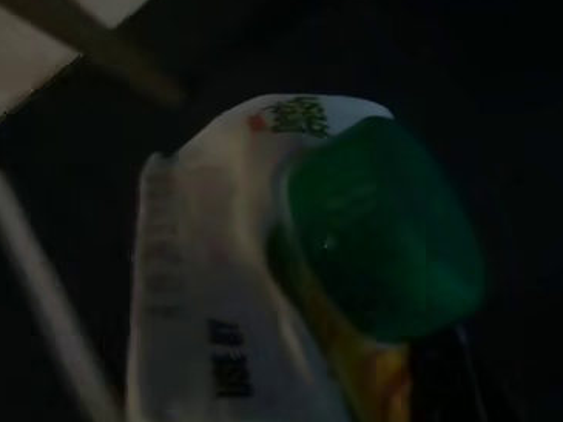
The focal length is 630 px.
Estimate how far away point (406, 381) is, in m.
0.076
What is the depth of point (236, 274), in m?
0.074
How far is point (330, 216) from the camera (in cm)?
7.4
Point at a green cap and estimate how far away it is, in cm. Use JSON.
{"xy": [380, 230], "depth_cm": 7.1}
